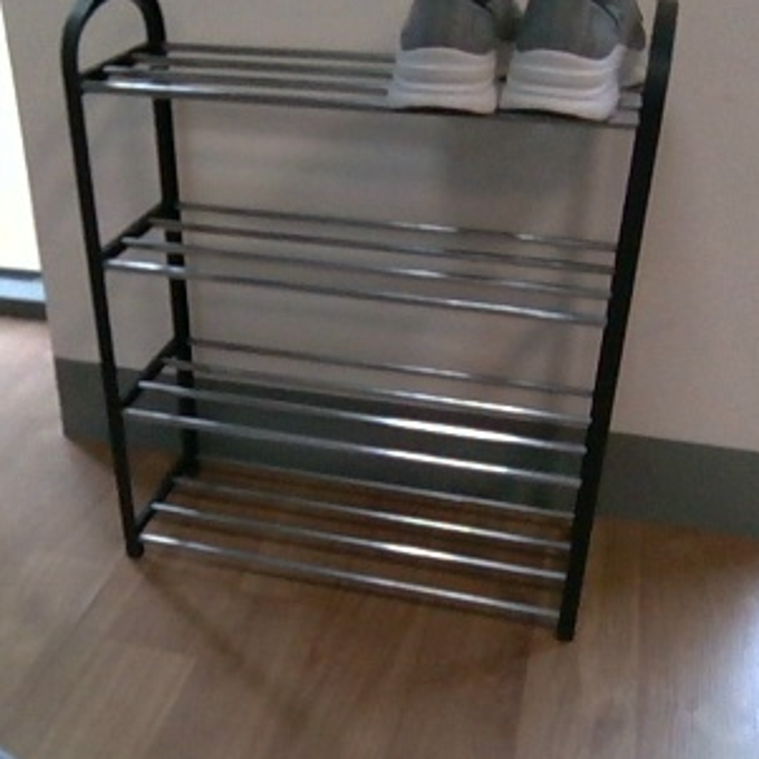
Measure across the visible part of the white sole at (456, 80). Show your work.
True size ~ 7.8 cm
Edges: (393, 76), (496, 83)
Size in pixels = sqrt((496 - 393)**2 + (83 - 76)**2) = 103 px
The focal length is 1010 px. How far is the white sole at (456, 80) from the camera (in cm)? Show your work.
Depth = focal length * true size / size in pixels = 1010 * 7.8 / 103 = 76.5 cm
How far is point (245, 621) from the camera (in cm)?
100.8
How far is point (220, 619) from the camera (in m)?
1.008
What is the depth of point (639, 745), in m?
0.867
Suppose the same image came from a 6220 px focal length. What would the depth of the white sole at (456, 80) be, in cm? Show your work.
Depth = focal length * true size / size in pixels = 6220 * 7.8 / 103 = 471.0 cm
